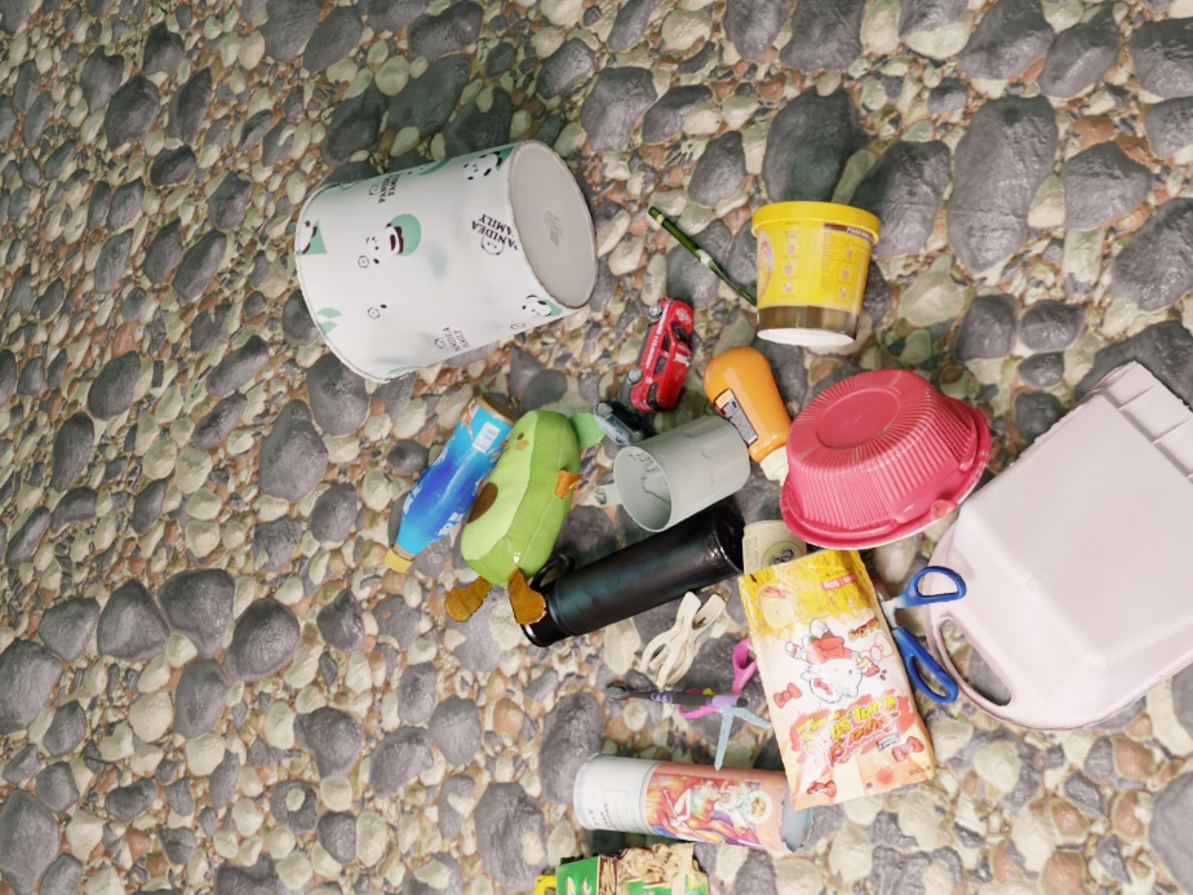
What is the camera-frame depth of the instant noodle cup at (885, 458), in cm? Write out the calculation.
Edge pixels: (785, 447), (991, 447)
True size parallel to the image plane ≈ 17.6 cm
Apparent size = 991 - 785 = 206 px
Focal length ≈ 1180 px
Depth = focal length * true size / apparent size = 1180 * 17.6 / 206 = 100.8 cm
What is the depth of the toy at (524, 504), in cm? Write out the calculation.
Edge pixels: (537, 409), (467, 620)
True size parallel to the image plane ≈ 22.9 cm
Apparent size = sqrt((537 - 467)^2 + (620 - 409)^2) = 222 px
Depth = focal length * true size / apparent size = 1180 * 22.9 / 222 = 121.7 cm
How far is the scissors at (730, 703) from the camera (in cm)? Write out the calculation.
Edge pixels: (680, 714), (754, 655)
True size parallel to the image plane ≈ 8.7 cm
Apparent size = sqrt((754 - 680)^2 + (714 - 655)^2) = 95 px
Depth = focal length * true size / apparent size = 1180 * 8.7 / 95 = 108.1 cm
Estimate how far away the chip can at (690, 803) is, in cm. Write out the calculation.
Edge pixels: (574, 788), (808, 816)
True size parallel to the image plane ≈ 21.4 cm
Apparent size = sqrt((808 - 574)^2 + (816 - 788)^2) = 236 px
Depth = focal length * true size / apparent size = 1180 * 21.4 / 236 = 107.0 cm
